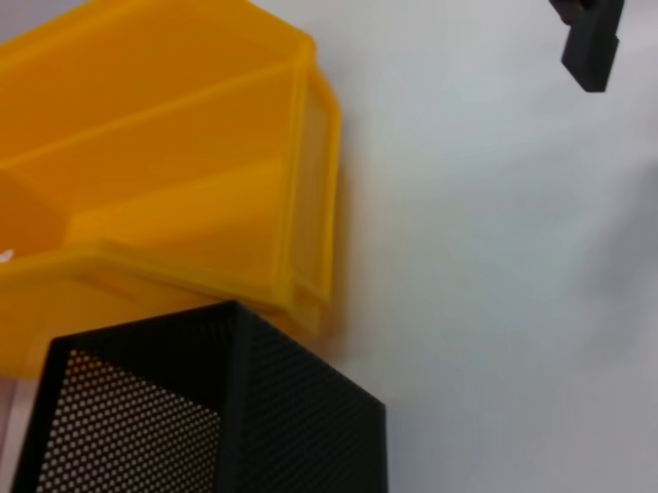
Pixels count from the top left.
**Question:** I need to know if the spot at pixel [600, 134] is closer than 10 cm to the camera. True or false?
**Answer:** False.

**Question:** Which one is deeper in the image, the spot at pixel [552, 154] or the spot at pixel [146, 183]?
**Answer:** The spot at pixel [146, 183].

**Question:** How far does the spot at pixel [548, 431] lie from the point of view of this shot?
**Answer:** 22.2 cm.

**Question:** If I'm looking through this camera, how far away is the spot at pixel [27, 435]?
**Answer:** 18.5 cm.

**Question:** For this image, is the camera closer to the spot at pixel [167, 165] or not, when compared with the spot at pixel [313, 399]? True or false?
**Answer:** False.

